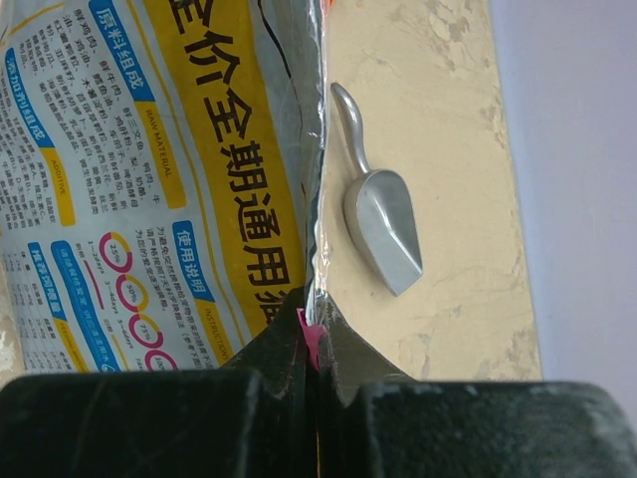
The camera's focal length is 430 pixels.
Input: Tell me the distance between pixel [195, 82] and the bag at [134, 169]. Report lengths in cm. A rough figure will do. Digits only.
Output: 4
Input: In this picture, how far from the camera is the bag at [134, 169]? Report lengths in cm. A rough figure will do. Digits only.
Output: 16
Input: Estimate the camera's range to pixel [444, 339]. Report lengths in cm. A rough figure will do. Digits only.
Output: 57
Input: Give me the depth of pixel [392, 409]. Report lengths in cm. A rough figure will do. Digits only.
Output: 3
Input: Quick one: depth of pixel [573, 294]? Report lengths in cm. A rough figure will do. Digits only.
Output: 66
